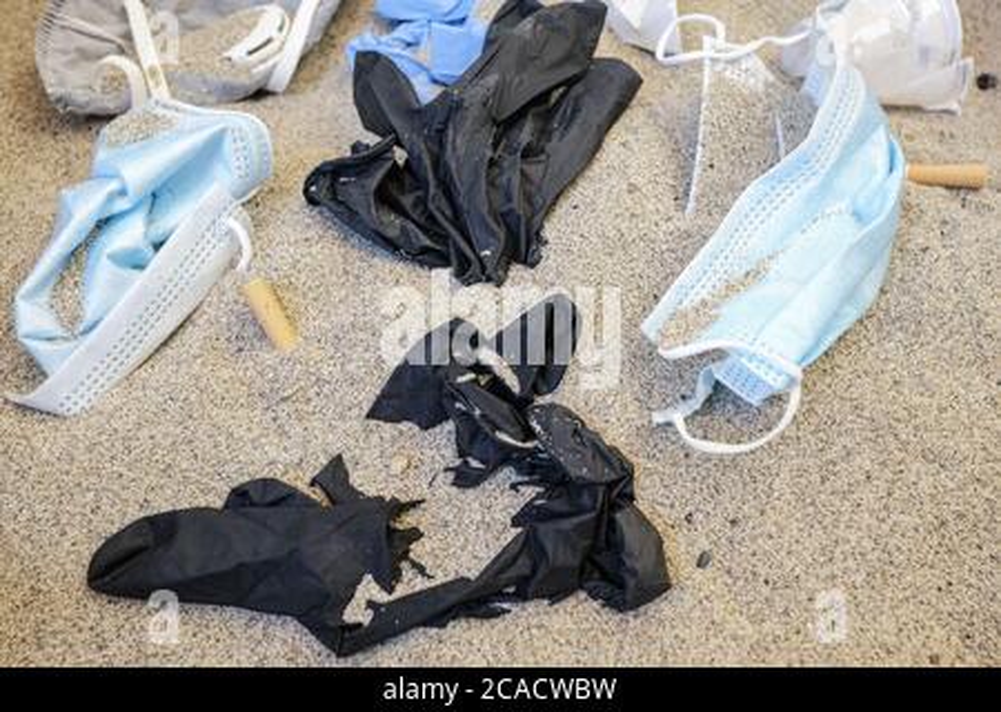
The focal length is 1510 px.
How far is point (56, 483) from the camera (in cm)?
56.5
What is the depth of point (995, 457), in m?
0.560
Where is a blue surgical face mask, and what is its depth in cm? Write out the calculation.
Pixel: (790, 259)
Edge pixels: (684, 437), (879, 107)
Span in the image = √((879 - 684)² + (437 - 107)²) = 383 px
Real span ≈ 14.7 cm
Distance = focal length · real span / span in the image = 1510 · 14.7 / 383 = 58.0 cm
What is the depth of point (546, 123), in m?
0.647
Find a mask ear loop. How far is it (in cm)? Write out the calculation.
Pixel: (708, 390)
Edge pixels: (652, 414), (801, 392)
Span in the image = √((801 - 652)² + (414 - 392)²) = 151 px
Real span ≈ 5.6 cm
Distance = focal length · real span / span in the image = 1510 · 5.6 / 151 = 56.0 cm
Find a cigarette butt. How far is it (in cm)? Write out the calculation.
Pixel: (950, 174)
Edge pixels: (908, 172), (986, 176)
Span in the image = √((986 - 908)² + (176 - 172)²) = 78 px
Real span ≈ 3.3 cm
Distance = focal length · real span / span in the image = 1510 · 3.3 / 78 = 63.9 cm
